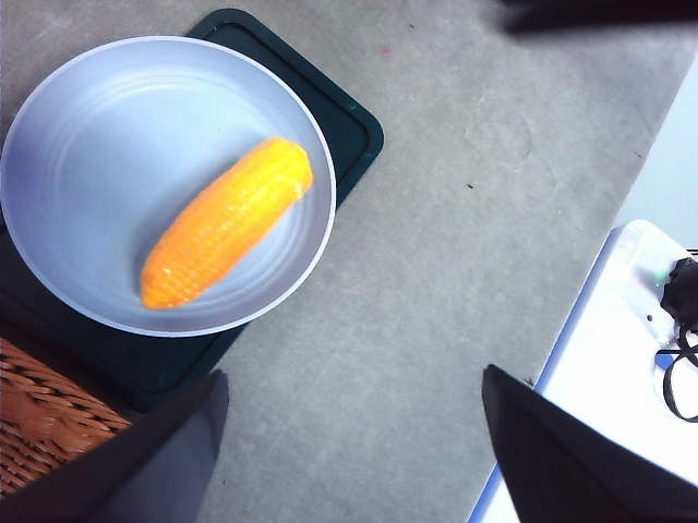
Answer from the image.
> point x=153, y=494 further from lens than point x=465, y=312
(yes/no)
No
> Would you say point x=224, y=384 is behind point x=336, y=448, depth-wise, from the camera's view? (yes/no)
No
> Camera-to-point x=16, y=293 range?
About 12.0 inches from the camera.
